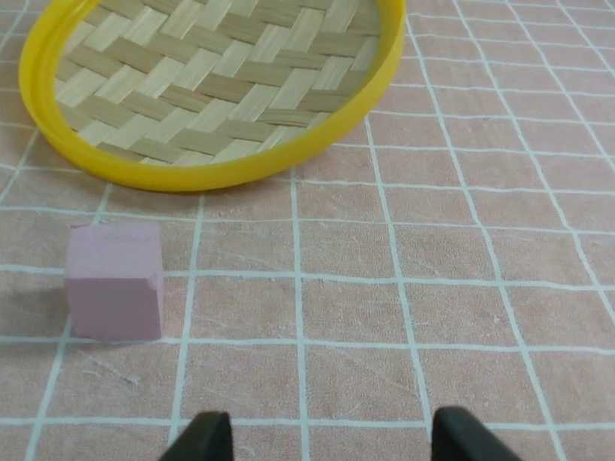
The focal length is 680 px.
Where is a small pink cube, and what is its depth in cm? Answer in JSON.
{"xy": [115, 280], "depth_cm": 26.1}
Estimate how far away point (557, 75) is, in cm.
48.9
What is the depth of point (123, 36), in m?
0.436
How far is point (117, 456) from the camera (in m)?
0.243
